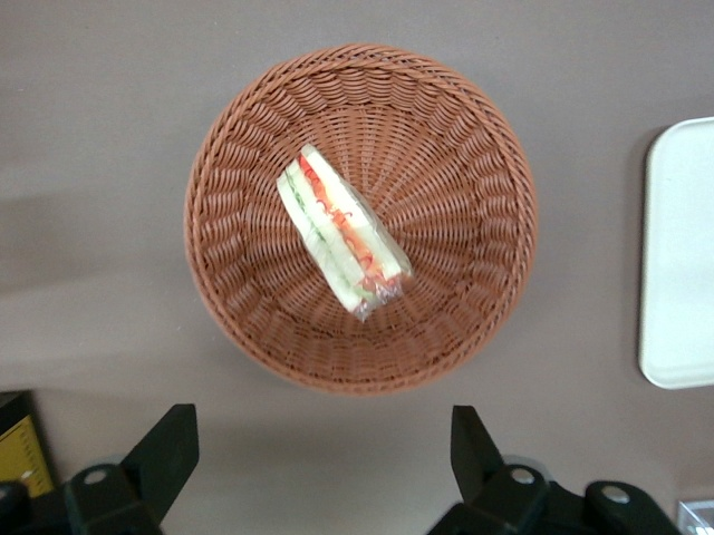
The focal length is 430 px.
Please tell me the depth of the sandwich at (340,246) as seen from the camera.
30.6 cm
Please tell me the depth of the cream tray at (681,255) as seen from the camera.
41.8 cm
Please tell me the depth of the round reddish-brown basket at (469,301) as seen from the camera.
39.9 cm
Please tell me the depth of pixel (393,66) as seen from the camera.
32.1 cm
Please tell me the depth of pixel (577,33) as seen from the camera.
37.0 cm
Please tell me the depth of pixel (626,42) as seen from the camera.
37.2 cm
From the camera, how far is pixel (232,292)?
38.8 cm
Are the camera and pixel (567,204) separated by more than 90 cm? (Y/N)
N
